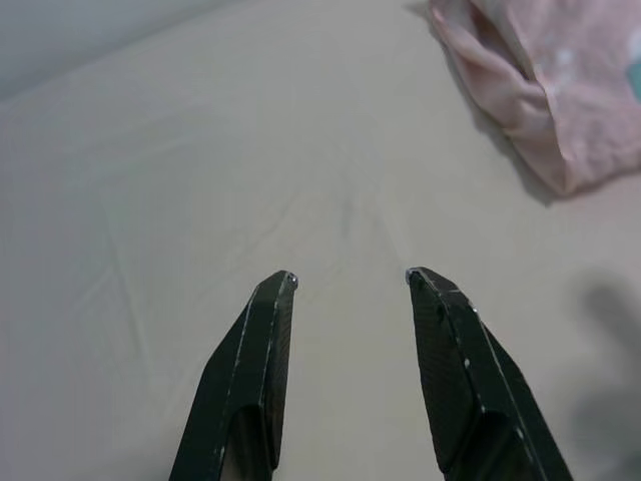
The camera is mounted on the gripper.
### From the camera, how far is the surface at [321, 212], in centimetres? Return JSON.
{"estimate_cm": 43.8}

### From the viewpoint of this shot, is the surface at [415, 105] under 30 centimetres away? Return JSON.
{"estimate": false}

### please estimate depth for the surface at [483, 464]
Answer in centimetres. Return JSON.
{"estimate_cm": 6.9}

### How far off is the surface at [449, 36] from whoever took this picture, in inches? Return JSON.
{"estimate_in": 20.4}

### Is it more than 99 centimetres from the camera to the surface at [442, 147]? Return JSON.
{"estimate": false}

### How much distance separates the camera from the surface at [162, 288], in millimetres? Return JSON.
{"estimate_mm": 432}

